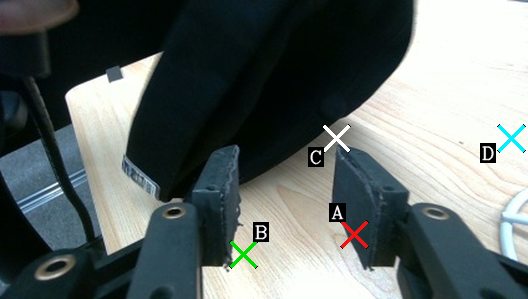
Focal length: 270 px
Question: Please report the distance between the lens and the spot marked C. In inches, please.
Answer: approx. 9.5 inches

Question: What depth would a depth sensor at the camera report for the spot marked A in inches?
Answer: approx. 3.2 inches

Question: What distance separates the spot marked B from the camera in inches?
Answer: approx. 7.0 inches

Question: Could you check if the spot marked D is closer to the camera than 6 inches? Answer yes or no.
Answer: no

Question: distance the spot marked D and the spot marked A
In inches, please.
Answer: approx. 8.6 inches

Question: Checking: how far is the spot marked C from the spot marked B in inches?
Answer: approx. 5.0 inches

